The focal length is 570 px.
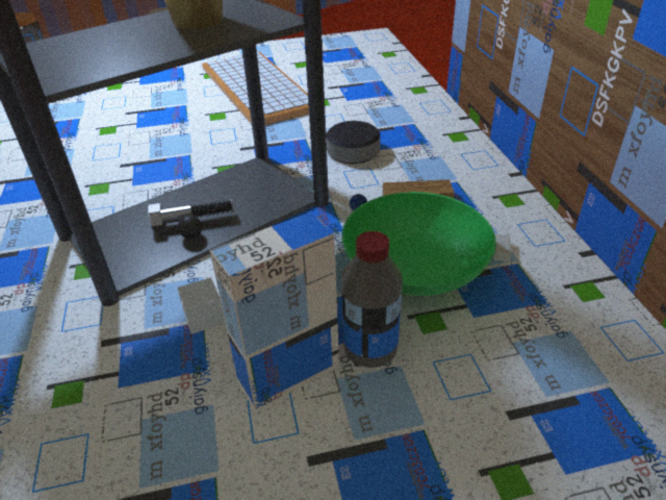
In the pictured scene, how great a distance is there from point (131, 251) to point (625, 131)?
0.74 m

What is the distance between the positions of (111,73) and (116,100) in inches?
23.23

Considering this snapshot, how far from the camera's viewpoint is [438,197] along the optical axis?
28.85 inches

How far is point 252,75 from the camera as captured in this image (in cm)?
81.3

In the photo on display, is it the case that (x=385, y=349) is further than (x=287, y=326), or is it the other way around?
(x=385, y=349)

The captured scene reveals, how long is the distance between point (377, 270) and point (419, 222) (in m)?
0.24

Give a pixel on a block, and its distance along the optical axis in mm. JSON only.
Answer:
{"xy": [503, 248], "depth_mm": 705}

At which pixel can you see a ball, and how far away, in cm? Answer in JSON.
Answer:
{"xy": [189, 226], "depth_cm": 72.4}

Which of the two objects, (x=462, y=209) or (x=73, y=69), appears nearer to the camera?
(x=73, y=69)

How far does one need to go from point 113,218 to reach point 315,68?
1.131 feet

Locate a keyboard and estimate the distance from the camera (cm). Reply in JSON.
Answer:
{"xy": [274, 88], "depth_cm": 107.9}

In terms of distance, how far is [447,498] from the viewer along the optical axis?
47.7cm

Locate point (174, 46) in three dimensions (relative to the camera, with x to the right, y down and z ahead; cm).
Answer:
(-16.7, -21.5, 60.7)

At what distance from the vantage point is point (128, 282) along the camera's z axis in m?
0.68

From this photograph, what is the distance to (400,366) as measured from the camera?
1.921 feet

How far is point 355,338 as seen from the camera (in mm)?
565

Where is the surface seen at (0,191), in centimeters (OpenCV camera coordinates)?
(-49.9, -8.8, 86.3)

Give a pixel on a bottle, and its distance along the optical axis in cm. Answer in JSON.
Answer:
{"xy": [372, 302], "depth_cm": 52.6}

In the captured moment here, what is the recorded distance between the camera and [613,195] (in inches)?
36.54

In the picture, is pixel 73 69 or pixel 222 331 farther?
pixel 222 331

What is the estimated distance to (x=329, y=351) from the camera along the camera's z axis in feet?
1.84
